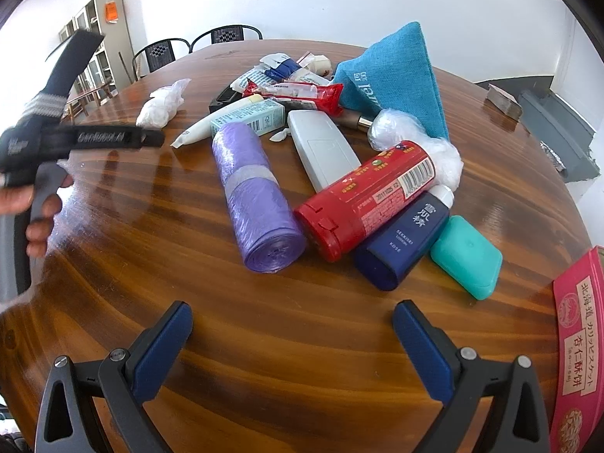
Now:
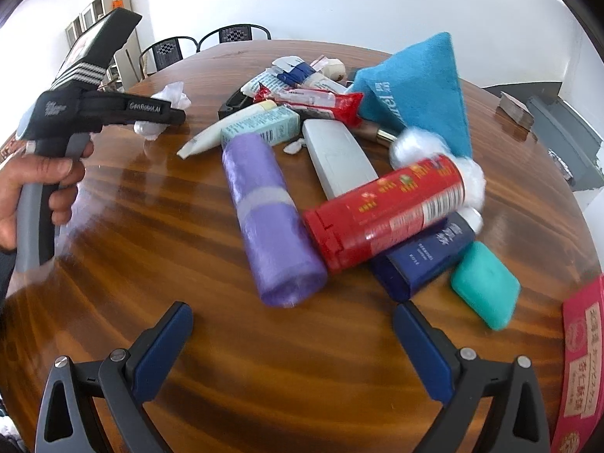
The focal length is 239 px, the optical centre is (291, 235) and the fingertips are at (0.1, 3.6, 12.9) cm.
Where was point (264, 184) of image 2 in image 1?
[249, 162]
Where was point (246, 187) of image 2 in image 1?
[233, 167]
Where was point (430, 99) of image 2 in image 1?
[404, 85]
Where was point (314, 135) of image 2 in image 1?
[297, 124]
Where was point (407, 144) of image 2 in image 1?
[382, 126]
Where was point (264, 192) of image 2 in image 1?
[248, 169]
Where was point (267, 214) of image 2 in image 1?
[250, 186]
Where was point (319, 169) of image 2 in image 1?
[302, 153]
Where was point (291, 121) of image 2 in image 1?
[277, 112]
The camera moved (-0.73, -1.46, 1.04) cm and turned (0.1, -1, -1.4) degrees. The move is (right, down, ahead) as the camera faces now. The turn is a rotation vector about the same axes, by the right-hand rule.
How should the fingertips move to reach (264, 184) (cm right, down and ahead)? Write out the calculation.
Match in image 1: (249, 162)
Lens distortion: too large to triangulate
Depth ≈ 12.5 cm
Right of the camera = (x - centre x) · depth / focal length = (264 - 291) · 12.5 / 239 = -1.4 cm
Down from the camera = (y - centre y) · depth / focal length = (184 - 235) · 12.5 / 239 = -2.7 cm
From the fingertips = (right, down, depth) - fingertips = (-1.4, -2.7, 12.5) - (0.1, 3.6, 12.9) = (-1.5, -6.3, -0.4) cm
Between the fingers? no
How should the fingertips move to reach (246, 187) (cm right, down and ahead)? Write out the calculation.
Match in image 1: (233, 167)
Lens distortion: too large to triangulate
Depth ≈ 12.6 cm
Right of the camera = (x - centre x) · depth / focal length = (246 - 291) · 12.6 / 239 = -2.4 cm
Down from the camera = (y - centre y) · depth / focal length = (187 - 235) · 12.6 / 239 = -2.5 cm
From the fingertips = (right, down, depth) - fingertips = (-2.4, -2.5, 12.6) - (0.1, 3.6, 12.9) = (-2.5, -6.1, -0.3) cm
Between the fingers? no
